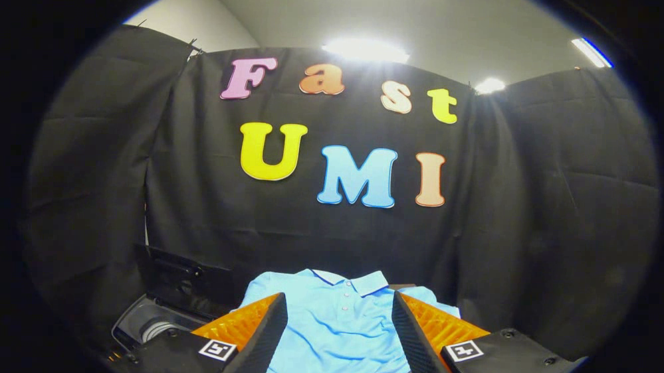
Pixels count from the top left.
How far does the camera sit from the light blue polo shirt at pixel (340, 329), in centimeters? I'd say 25.4cm.
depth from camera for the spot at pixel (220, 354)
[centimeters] The camera is 5.1cm from the spot at pixel (220, 354).
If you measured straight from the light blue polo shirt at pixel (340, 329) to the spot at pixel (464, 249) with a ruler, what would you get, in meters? approx 0.994m
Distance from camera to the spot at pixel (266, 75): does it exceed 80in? No
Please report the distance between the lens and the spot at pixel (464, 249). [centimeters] It's 95.6cm away.
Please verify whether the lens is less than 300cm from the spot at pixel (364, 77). Yes
